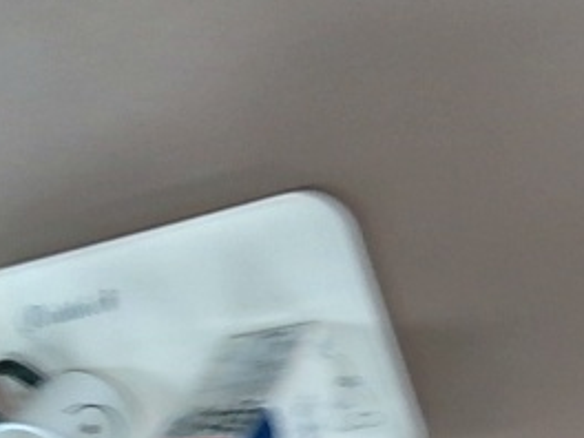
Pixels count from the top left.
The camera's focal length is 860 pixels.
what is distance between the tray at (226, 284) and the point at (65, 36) 0.187 metres
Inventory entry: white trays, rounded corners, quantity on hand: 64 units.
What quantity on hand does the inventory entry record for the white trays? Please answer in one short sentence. The inventory entry records 64 units on hand.
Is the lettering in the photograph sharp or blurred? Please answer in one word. Blurred
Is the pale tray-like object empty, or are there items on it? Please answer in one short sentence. There are items on it.
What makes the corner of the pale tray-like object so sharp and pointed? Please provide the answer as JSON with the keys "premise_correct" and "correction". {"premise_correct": false, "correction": "The visible corner of the pale tray-like object is rounded, not sharp and pointed."}
